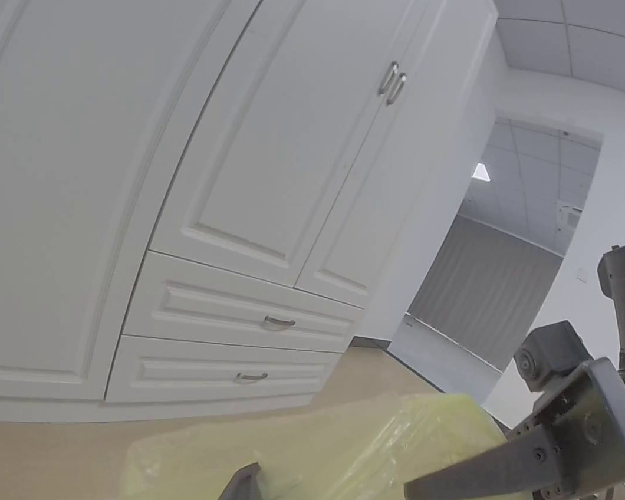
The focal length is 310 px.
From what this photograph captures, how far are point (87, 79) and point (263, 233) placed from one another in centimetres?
44.3

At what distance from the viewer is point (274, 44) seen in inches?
21.23

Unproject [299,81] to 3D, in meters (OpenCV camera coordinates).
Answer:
(-0.019, -0.346, 0.604)

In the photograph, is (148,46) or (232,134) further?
(232,134)

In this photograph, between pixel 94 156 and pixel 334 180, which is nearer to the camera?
pixel 94 156

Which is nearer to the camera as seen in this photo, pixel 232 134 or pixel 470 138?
pixel 232 134

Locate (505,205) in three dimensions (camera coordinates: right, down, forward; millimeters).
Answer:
(3456, -903, 5169)

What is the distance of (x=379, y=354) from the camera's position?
2.446 meters

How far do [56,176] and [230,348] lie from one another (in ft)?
1.779

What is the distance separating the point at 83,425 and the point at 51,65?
0.707m

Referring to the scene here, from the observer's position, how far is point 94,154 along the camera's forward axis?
398 millimetres

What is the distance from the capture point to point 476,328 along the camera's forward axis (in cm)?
529.3

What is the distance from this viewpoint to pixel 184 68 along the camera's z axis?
1.482ft

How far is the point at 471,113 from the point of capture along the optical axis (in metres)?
2.264

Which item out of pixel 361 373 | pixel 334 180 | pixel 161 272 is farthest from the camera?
pixel 361 373

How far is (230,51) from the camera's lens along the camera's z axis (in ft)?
1.611

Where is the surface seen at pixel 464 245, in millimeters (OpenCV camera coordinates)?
(3060, -172, 6001)

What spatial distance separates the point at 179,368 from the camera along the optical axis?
63.0 cm

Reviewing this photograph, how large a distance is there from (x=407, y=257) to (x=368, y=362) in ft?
2.767

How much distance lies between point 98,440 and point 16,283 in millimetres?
392

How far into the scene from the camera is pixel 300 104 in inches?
24.59

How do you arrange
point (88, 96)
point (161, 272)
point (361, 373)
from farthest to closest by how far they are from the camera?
point (361, 373), point (161, 272), point (88, 96)

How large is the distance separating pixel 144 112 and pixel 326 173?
0.426 metres
